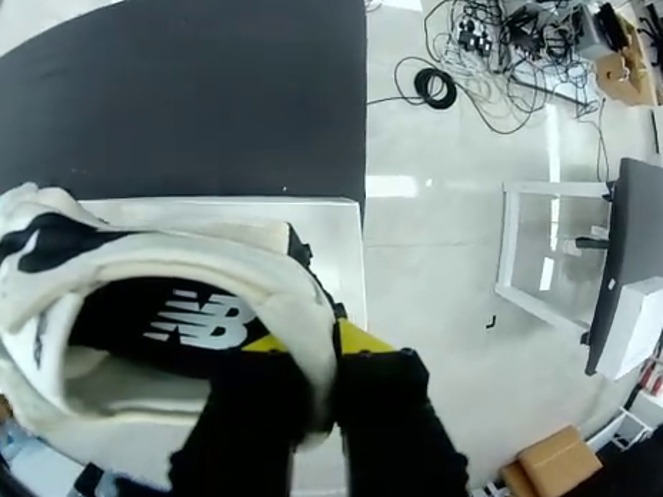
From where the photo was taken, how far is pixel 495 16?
106.3cm

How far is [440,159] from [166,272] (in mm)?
1322

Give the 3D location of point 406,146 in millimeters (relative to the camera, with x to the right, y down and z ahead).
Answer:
(324, -428, 1203)

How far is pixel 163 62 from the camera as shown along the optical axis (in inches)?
14.76

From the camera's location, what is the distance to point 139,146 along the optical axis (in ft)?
1.32

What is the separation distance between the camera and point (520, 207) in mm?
1282

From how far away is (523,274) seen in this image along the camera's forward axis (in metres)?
1.36

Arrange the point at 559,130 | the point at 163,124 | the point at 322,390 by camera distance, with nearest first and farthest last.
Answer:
1. the point at 322,390
2. the point at 163,124
3. the point at 559,130

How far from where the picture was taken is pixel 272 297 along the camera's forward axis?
0.312ft

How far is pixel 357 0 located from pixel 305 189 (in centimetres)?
35.0

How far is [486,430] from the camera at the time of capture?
1.64m

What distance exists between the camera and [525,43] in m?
1.03

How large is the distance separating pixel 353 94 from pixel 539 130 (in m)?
1.42

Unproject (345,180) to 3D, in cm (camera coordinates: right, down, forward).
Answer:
(2.1, -10.2, 44.6)

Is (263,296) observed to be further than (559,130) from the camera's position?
No

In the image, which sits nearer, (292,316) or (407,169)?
(292,316)

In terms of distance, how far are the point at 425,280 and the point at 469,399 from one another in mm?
909

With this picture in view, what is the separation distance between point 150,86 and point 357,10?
1.240 ft

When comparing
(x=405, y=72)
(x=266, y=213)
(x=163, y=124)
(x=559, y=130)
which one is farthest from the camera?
(x=559, y=130)

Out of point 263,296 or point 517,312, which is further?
point 517,312

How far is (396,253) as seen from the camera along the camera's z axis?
4.240ft

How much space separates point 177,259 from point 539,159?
1.73 meters

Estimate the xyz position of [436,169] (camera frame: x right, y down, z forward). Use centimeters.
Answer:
(46.5, -33.9, 123.6)
